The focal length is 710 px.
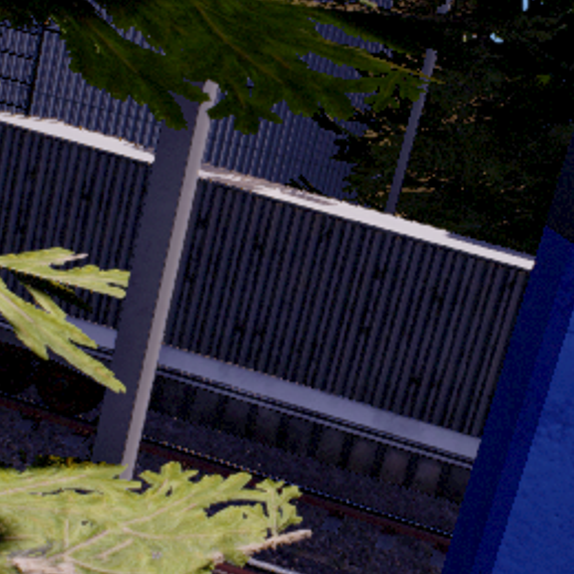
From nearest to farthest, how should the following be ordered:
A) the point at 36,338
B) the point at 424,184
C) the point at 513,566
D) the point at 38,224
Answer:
1. the point at 513,566
2. the point at 36,338
3. the point at 38,224
4. the point at 424,184

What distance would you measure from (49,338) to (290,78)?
1.45 meters

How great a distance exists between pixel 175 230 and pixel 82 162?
700cm

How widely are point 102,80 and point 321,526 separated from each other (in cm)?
806

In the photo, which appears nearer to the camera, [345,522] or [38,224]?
[345,522]

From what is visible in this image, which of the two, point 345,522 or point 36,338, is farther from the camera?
point 345,522

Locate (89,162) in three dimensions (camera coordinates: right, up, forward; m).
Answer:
(-2.57, 1.71, 10.30)

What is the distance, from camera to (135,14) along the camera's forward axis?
2.46 metres

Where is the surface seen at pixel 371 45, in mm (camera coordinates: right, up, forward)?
(2215, 6023, 17379)

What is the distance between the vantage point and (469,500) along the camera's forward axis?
2700 millimetres

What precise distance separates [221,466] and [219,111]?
8.35 metres

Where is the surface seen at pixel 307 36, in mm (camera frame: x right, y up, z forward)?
(80, 766, 2168)

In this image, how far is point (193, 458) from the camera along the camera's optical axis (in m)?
10.7

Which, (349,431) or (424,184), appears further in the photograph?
(424,184)

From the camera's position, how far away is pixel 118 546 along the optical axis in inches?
125

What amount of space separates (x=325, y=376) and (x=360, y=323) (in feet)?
2.96

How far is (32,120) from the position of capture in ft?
39.7

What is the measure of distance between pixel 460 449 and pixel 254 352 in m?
3.10

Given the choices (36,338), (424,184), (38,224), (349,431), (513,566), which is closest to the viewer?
(513,566)

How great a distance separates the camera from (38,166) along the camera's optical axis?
10.6 meters

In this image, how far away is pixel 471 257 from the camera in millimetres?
8951

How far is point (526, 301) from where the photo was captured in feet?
8.56

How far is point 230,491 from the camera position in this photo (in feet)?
11.9
